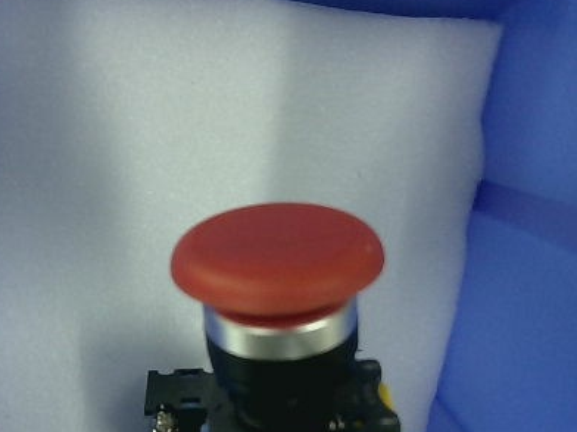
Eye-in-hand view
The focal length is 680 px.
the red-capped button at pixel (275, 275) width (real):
4.5 centimeters
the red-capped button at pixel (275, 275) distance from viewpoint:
13.5 centimeters
